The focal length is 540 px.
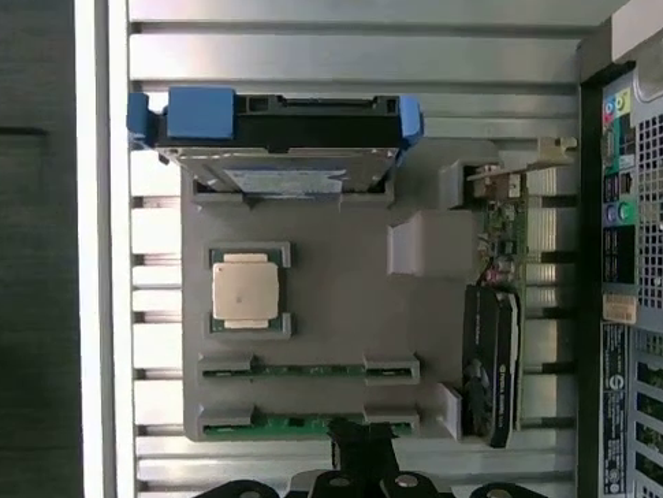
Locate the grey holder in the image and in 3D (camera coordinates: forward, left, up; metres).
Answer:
(341, 309), at (0.369, -0.007, -0.042)

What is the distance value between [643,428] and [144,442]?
340 millimetres

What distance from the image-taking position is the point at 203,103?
0.218 meters

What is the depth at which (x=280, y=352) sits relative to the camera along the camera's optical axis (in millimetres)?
368

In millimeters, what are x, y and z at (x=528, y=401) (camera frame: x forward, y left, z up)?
(379, -142, -110)

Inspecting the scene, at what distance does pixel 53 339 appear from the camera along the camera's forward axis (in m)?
1.210

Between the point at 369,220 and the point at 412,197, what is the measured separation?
0.109ft

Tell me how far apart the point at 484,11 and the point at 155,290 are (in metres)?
0.303

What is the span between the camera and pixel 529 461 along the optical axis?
37.7 cm

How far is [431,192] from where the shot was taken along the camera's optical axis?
0.373m

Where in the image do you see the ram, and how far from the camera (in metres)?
(300, 424), 0.355 metres

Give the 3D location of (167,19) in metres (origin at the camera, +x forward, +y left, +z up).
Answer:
(0.381, 0.114, 0.159)

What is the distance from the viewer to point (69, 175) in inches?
48.14

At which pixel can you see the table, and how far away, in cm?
(313, 22), 38.2 cm

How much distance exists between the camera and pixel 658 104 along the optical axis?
1.005 ft

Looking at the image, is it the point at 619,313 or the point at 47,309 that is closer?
the point at 619,313

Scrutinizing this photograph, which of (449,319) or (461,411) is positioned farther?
(449,319)

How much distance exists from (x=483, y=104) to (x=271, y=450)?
28.6 centimetres

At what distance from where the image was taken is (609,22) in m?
0.332

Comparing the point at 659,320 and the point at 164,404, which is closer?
the point at 659,320
